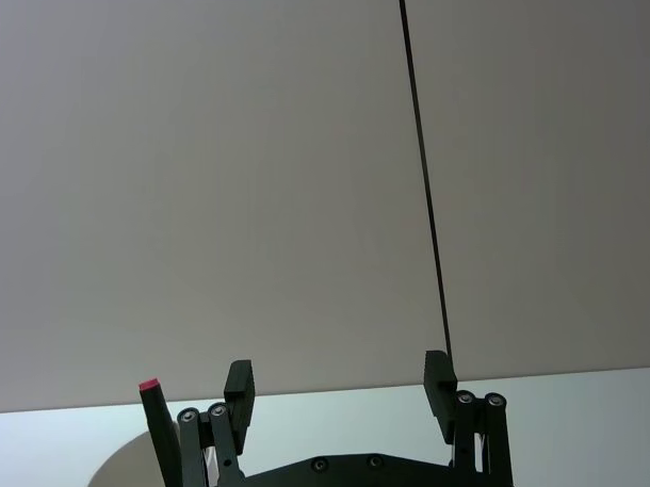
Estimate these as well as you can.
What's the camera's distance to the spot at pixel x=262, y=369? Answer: Roughly 49.4 centimetres.
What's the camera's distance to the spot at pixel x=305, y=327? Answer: Roughly 45.3 centimetres.
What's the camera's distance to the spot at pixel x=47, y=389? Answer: Roughly 56.9 centimetres.
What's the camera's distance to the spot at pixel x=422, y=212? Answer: Roughly 36.9 centimetres.
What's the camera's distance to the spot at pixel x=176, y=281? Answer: Roughly 45.1 centimetres.
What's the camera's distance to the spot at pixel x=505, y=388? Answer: Roughly 41.6 centimetres.
